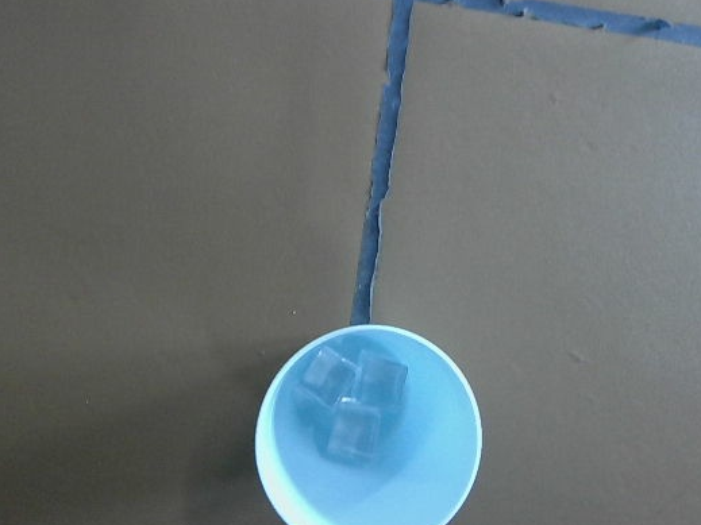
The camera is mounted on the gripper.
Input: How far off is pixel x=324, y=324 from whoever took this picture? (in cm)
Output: roughly 29.7 centimeters
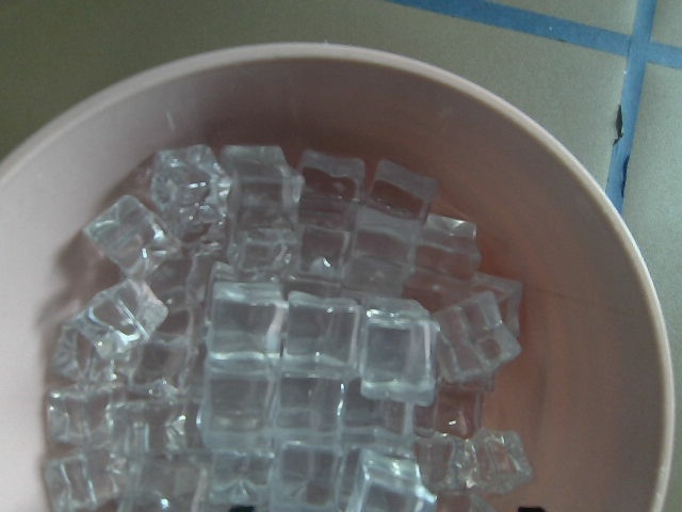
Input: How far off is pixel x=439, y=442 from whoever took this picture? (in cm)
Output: roughly 18.0 centimeters
